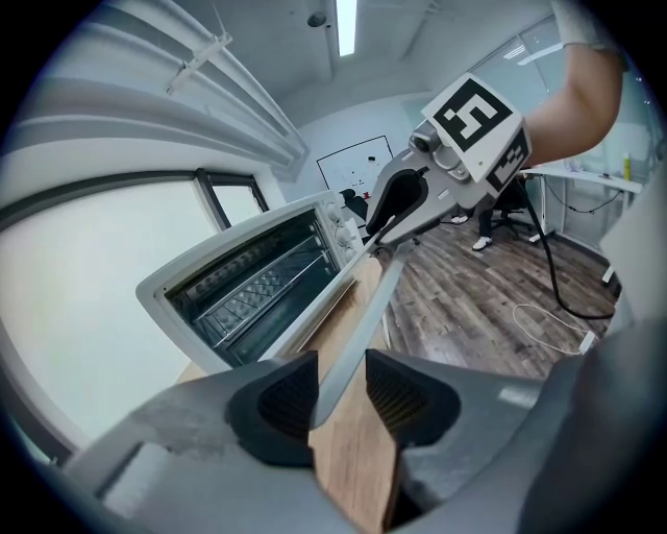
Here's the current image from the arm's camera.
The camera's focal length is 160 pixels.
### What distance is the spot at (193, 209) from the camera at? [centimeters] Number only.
100.5

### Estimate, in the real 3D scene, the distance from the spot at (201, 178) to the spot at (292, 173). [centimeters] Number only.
177.6

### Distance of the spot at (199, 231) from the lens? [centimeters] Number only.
104.6

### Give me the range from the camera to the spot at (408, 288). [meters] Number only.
1.467

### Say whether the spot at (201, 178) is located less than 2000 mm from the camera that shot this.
yes

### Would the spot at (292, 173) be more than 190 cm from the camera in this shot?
yes

